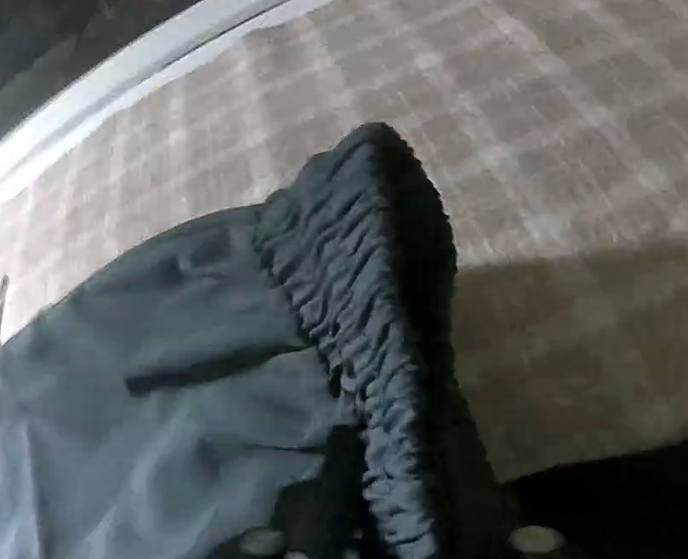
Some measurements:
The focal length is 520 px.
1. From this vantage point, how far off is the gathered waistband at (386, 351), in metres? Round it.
0.12
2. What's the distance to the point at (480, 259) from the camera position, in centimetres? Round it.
17
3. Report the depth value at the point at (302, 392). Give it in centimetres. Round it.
15
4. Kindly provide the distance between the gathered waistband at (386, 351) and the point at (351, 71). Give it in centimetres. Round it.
18
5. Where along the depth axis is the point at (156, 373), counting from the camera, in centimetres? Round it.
18
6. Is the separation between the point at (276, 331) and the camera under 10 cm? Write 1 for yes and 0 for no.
0
